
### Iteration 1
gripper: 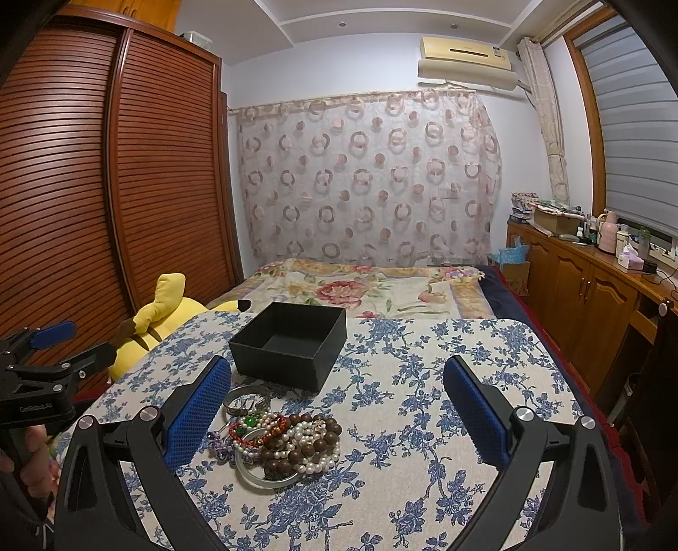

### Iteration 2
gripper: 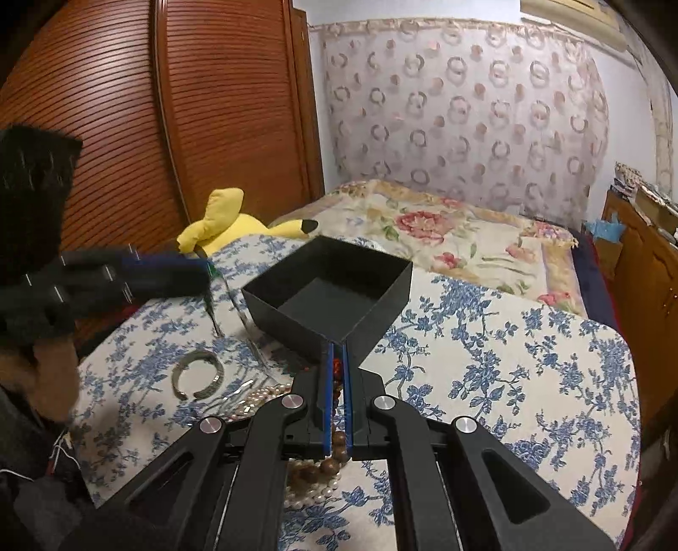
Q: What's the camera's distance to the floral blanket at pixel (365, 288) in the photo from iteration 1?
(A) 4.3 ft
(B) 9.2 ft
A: (A) 4.3 ft

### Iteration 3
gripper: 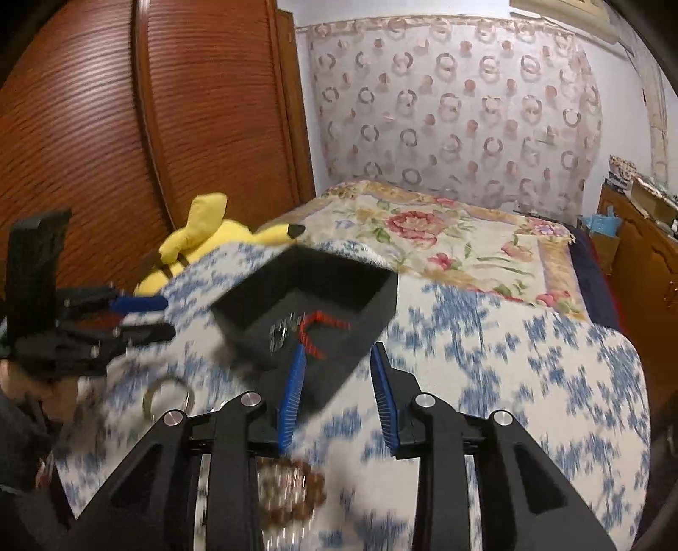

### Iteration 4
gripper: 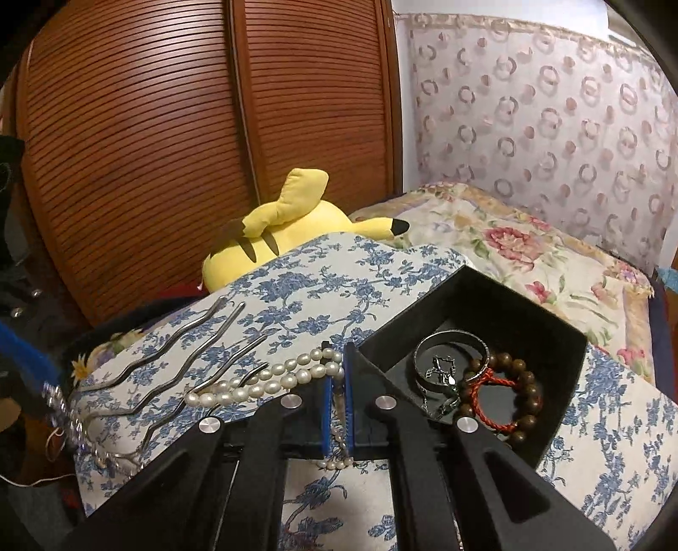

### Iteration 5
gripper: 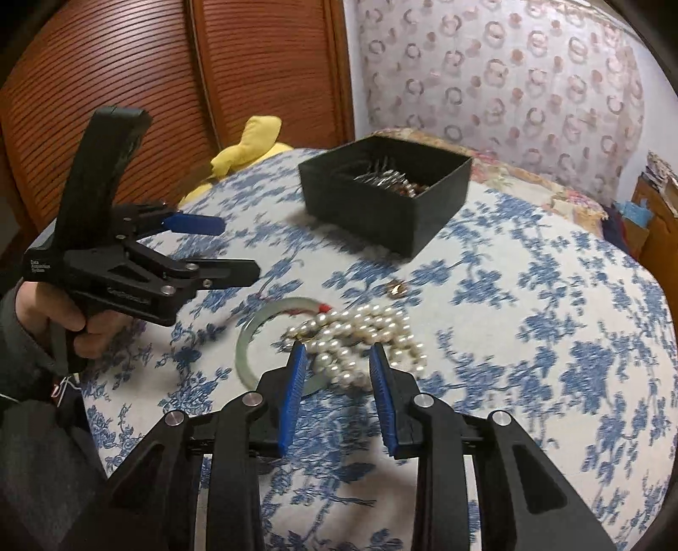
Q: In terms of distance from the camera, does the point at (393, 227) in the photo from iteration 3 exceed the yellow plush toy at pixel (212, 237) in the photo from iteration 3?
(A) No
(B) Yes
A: (B) Yes

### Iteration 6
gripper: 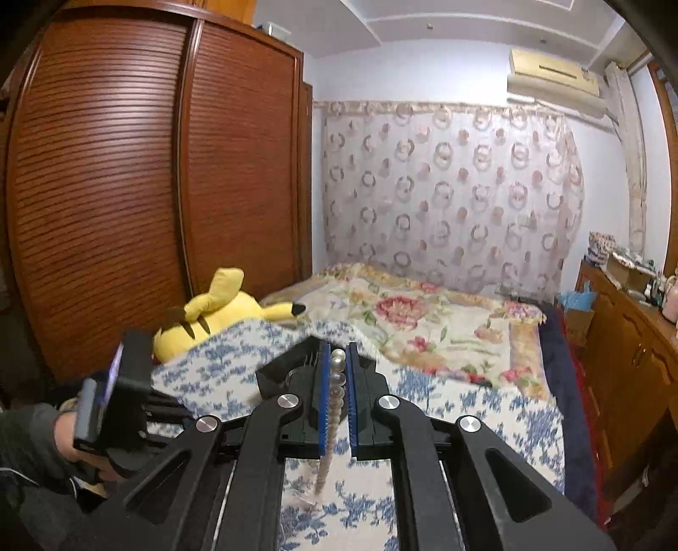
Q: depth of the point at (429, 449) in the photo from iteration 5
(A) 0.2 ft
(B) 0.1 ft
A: (A) 0.2 ft
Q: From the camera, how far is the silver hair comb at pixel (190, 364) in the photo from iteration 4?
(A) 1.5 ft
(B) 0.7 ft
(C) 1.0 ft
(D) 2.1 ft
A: (B) 0.7 ft
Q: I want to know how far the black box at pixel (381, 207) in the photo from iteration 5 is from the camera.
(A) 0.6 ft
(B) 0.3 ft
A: (A) 0.6 ft
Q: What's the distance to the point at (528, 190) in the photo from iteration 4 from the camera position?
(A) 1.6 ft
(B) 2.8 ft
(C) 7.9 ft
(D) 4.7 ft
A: (D) 4.7 ft
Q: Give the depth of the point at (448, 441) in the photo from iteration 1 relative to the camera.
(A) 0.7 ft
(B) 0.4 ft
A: (A) 0.7 ft
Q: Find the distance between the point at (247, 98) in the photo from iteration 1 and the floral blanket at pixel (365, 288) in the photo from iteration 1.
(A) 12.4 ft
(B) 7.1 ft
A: (B) 7.1 ft
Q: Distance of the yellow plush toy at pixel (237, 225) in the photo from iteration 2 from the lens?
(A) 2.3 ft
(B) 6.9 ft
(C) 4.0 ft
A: (A) 2.3 ft
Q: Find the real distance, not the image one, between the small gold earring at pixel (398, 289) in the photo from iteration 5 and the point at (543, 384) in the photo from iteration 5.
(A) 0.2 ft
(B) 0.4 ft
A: (B) 0.4 ft
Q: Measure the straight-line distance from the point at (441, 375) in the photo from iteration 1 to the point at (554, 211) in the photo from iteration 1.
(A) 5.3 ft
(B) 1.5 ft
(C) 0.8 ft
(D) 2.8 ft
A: (A) 5.3 ft
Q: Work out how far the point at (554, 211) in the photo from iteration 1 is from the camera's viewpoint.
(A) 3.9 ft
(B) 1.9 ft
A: (A) 3.9 ft
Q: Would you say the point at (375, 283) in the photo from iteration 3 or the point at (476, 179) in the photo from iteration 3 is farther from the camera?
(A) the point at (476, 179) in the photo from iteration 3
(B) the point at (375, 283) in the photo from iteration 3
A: (A) the point at (476, 179) in the photo from iteration 3
